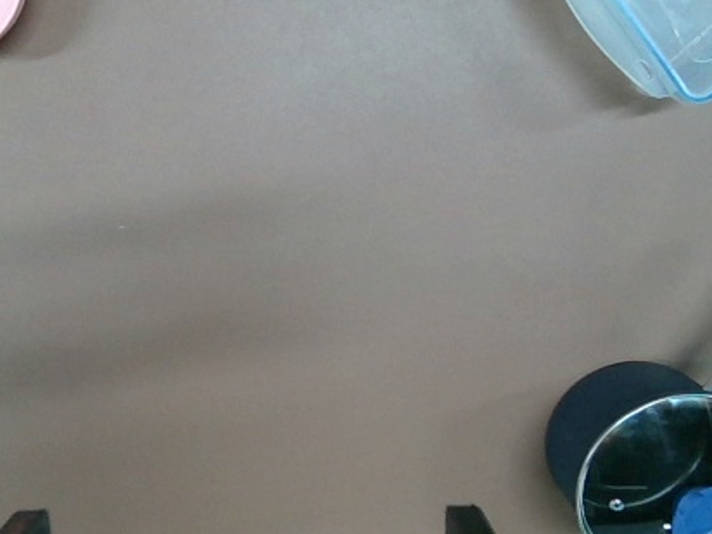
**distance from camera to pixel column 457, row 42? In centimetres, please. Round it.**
Close to 55 centimetres.

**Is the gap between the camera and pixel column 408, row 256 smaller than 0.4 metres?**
No.

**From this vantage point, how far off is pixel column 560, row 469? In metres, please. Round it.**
0.61 metres or so.

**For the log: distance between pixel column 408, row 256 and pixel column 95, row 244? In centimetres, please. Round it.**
roughly 27 centimetres

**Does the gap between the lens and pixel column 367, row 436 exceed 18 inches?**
Yes.

